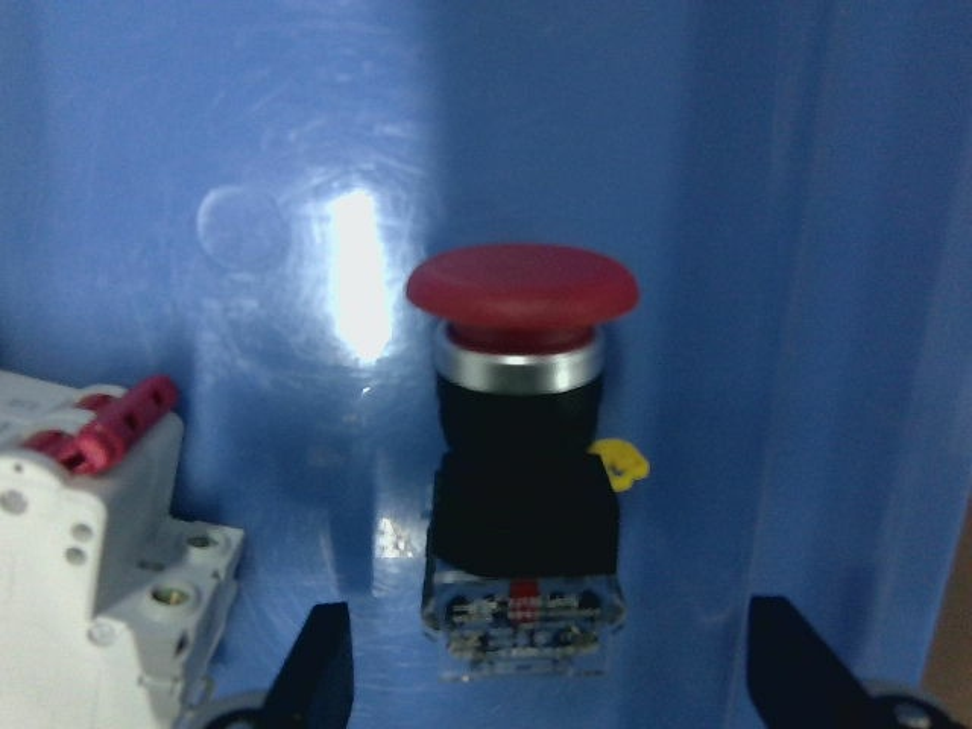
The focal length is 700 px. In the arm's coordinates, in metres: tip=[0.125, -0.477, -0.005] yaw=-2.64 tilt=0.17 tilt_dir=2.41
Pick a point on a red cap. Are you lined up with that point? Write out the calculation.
Red cap: at (511, 296)
Spot straight below the gripper: (544, 618)
Error right in the picture ≈ -0.009 m
Error up in the picture ≈ 0.080 m
Picture right, in the arm's axes = (cos(yaw), sin(yaw)) = (cos(-2.64), sin(-2.64)) = (-0.877, -0.481)
Picture up, in the arm's axes = (-sin(yaw), cos(yaw)) = (0.481, -0.877)
Move = error right × picture right + error up × picture up = -0.009 × (-0.877, -0.481) + 0.080 × (0.481, -0.877) = (0.046, -0.066) m
New position = tip + move = (0.125, -0.477) + (0.046, -0.066) = (0.171, -0.543) m
Distance to move = √(0.046² + (-0.066)²) = 0.080 m
Lined up (within 0.02 m)? 0.080 ≥ 0.02, so no
